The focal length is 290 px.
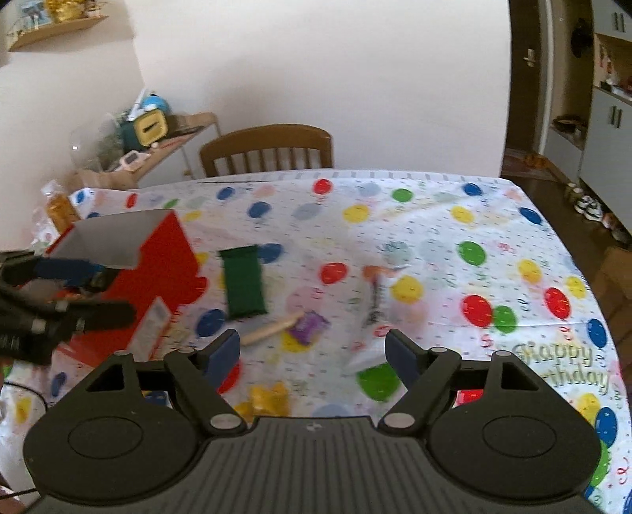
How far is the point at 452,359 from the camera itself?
0.083m

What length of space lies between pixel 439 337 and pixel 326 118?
105.5cm

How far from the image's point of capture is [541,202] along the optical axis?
64.41 inches

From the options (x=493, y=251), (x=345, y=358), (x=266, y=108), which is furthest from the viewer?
(x=266, y=108)

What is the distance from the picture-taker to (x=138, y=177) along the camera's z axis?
29.48 inches

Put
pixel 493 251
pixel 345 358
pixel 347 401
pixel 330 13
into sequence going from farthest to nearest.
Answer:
pixel 330 13, pixel 493 251, pixel 345 358, pixel 347 401

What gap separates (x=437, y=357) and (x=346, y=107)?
45.97 inches

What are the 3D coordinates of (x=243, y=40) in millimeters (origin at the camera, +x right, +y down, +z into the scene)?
(-274, -881, 904)

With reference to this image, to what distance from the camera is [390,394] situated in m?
0.247

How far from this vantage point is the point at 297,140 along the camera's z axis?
32.68 inches

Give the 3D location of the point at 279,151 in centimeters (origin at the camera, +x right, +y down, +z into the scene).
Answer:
(-10.5, -36.2, 90.5)

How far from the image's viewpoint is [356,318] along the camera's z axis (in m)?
0.318

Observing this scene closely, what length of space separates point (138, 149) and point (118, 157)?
91mm

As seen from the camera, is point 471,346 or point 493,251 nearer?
point 471,346

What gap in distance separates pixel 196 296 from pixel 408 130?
3.444 ft

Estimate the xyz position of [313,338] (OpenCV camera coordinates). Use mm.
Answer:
(1, 78, 308)

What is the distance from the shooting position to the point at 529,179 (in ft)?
6.148

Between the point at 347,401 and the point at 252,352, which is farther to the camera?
the point at 252,352

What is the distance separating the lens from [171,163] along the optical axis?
89.4 centimetres

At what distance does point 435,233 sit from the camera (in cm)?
40.8

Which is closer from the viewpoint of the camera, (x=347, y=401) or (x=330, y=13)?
(x=347, y=401)

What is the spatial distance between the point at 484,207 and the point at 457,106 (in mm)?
780

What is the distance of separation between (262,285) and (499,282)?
0.305 metres
